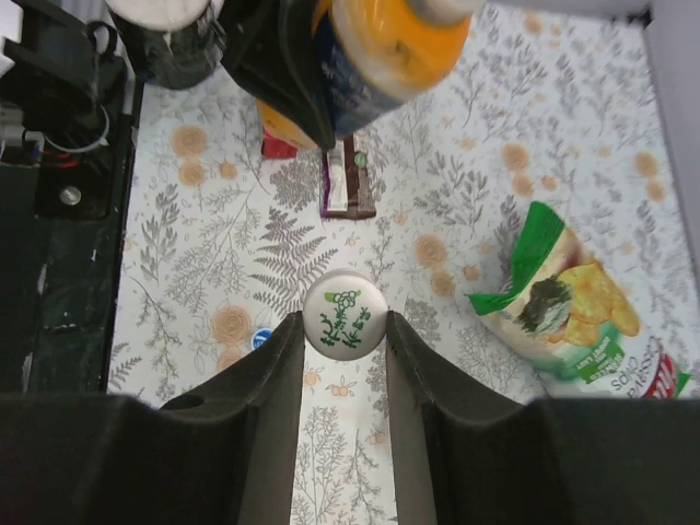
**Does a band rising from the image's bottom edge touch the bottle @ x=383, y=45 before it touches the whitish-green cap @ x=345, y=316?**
no

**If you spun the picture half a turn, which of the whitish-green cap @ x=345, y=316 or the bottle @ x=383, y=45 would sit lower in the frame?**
the bottle

